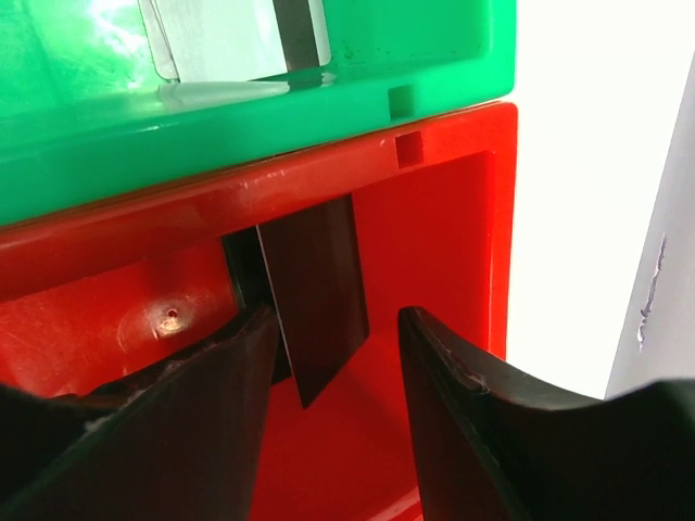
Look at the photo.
What distance separates the red bin at pixel (x=456, y=250) from the thin dark card at pixel (x=316, y=293) (metres)?
The Euclidean distance from the red bin at pixel (x=456, y=250) to the thin dark card at pixel (x=316, y=293) measures 0.06 m.
camera distance: the red bin at pixel (x=456, y=250) less than the spot at pixel (x=380, y=282)?
Yes
What depth does the camera see the thin dark card at pixel (x=316, y=293) at (metres)?
Seen from the camera, the thin dark card at pixel (x=316, y=293) lies at a depth of 0.17 m.
Depth estimate for the spot at pixel (x=190, y=201), please. Answer in metres.
The depth of the spot at pixel (x=190, y=201) is 0.07 m.
Tell me the distance from the viewpoint to the spot at pixel (x=260, y=201). Answer in metres.
The camera is separated from the spot at pixel (x=260, y=201) by 0.08 m.
